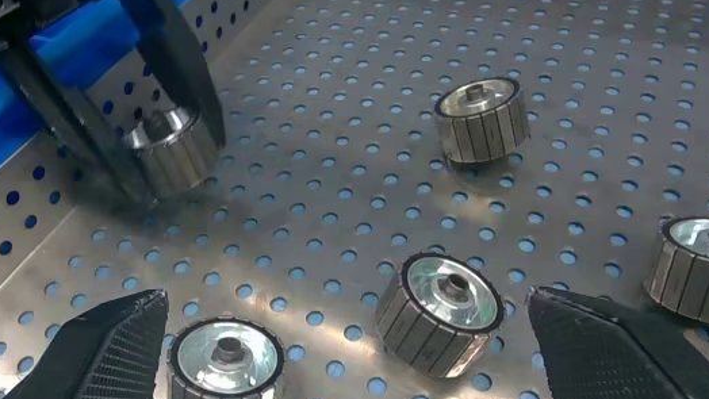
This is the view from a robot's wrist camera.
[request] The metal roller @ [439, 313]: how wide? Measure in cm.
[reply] approx. 4 centimetres
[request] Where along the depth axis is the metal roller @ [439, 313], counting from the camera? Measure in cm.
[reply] approx. 18 centimetres
